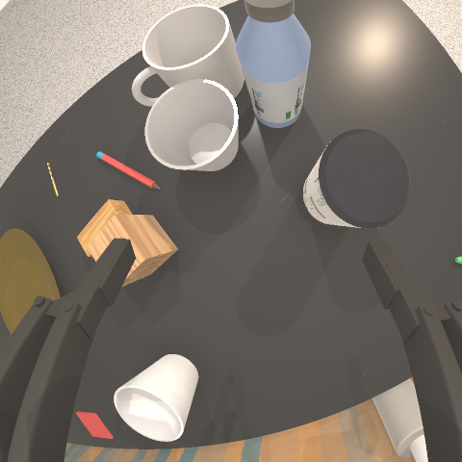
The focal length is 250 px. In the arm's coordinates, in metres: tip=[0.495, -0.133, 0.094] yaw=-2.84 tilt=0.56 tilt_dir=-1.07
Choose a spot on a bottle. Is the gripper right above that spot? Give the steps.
Bottle: at (273, 61)
Going straight down, the gripper lands at: (268, 231)
Error right in the picture: about 0.011 m
Error up in the picture: about 0.121 m
Picture right, in the arm's axes = (cos(yaw), sin(yaw)) = (cos(-2.84), sin(-2.84)) = (-0.955, -0.297)
Picture up, in the arm's axes = (-sin(yaw), cos(yaw)) = (0.297, -0.955)
Move = error right * picture right + error up * picture up = 0.011 * (-0.955, -0.297) + 0.121 * (0.297, -0.955) = (0.025, -0.119) m
Goal = tip + move = (0.495, -0.133) + (0.025, -0.119) = (0.520, -0.252) m
Length of the move = sqrt(0.025^2 + (-0.119)^2) = 0.122 m
Lined up (within 0.02 m)? 0.122 >= 0.02, so no
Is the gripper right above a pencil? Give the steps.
Pencil: at (127, 170)
Going straight down, the gripper lands at: (268, 231)
Error right in the picture: about -0.174 m
Error up in the picture: about 0.074 m
Picture right, in the arm's axes = (cos(yaw), sin(yaw)) = (cos(-2.84), sin(-2.84)) = (-0.955, -0.297)
Picture up, in the arm's axes = (-sin(yaw), cos(yaw)) = (0.297, -0.955)
Move = error right * picture right + error up * picture up = -0.174 * (-0.955, -0.297) + 0.074 * (0.297, -0.955) = (0.188, -0.019) m
Goal = tip + move = (0.495, -0.133) + (0.188, -0.019) = (0.683, -0.152) m
Length of the move = sqrt(0.188^2 + (-0.019)^2) = 0.189 m
Lined up (within 0.02 m)? 0.189 >= 0.02, so no
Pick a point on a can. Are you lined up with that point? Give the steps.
Can: at (358, 181)
Going straight down, the gripper lands at: (268, 231)
Error right in the picture: about 0.062 m
Error up in the picture: about 0.038 m
Picture right, in the arm's axes = (cos(yaw), sin(yaw)) = (cos(-2.84), sin(-2.84)) = (-0.955, -0.297)
Picture up, in the arm's axes = (-sin(yaw), cos(yaw)) = (0.297, -0.955)
Move = error right * picture right + error up * picture up = 0.062 * (-0.955, -0.297) + 0.038 * (0.297, -0.955) = (-0.048, -0.055) m
Goal = tip + move = (0.495, -0.133) + (-0.048, -0.055) = (0.447, -0.188) m
Length of the move = sqrt((-0.048)^2 + (-0.055)^2) = 0.073 m
Lined up (within 0.02 m)? 0.073 >= 0.02, so no
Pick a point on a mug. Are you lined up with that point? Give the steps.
Mug: at (188, 45)
Going straight down, the gripper lands at: (268, 231)
Error right in the picture: about -0.092 m
Error up in the picture: about 0.224 m
Picture right, in the arm's axes = (cos(yaw), sin(yaw)) = (cos(-2.84), sin(-2.84)) = (-0.955, -0.297)
Picture up, in the arm's axes = (-sin(yaw), cos(yaw)) = (0.297, -0.955)
Move = error right * picture right + error up * picture up = -0.092 * (-0.955, -0.297) + 0.224 * (0.297, -0.955) = (0.154, -0.187) m
Goal = tip + move = (0.495, -0.133) + (0.154, -0.187) = (0.649, -0.320) m
Length of the move = sqrt(0.154^2 + (-0.187)^2) = 0.242 m
Lined up (within 0.02 m)? 0.242 >= 0.02, so no
